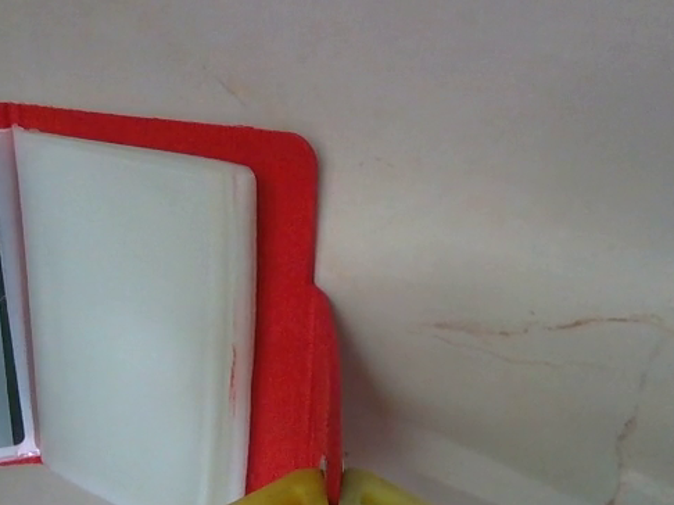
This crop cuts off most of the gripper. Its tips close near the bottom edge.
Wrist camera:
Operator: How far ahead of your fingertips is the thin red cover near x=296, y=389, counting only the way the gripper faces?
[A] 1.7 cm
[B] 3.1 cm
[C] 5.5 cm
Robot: B
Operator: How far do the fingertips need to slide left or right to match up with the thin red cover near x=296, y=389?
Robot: 0.8 cm to the left.
